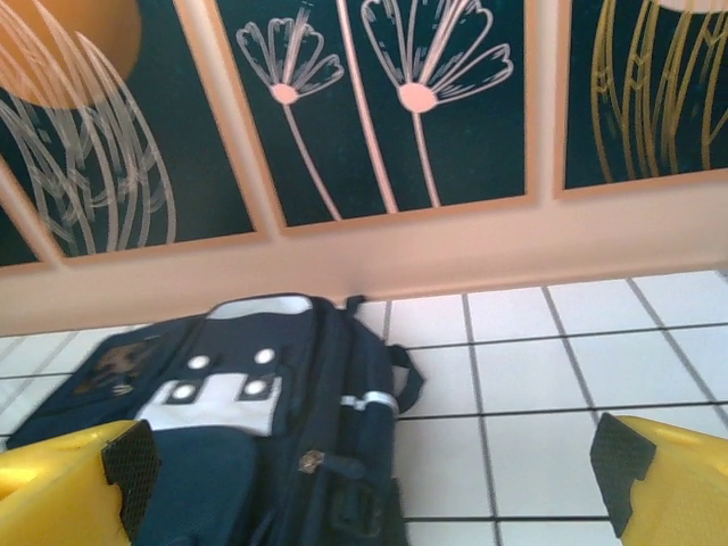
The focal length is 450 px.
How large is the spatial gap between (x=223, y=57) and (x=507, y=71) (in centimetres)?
30.9

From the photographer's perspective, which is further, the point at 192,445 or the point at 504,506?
the point at 504,506

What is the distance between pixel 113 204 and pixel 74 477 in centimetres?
62.7

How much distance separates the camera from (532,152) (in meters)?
0.517

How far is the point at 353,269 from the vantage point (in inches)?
24.51

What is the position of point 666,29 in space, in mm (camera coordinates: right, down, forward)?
(299, -246, 440)

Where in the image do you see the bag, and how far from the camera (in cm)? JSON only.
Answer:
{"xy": [228, 455], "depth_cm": 28.9}

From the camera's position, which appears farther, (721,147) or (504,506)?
(721,147)

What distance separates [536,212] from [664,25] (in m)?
0.220

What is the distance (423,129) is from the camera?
514 millimetres

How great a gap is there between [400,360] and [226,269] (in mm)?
301

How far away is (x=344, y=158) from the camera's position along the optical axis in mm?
542

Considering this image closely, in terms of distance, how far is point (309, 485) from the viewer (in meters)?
0.281

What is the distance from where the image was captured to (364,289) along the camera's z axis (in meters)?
0.634

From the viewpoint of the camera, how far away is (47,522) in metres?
0.064

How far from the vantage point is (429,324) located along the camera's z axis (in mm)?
554

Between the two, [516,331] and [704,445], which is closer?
[704,445]

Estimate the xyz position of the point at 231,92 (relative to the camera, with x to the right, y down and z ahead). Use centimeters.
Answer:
(-15.2, -21.2, 51.2)
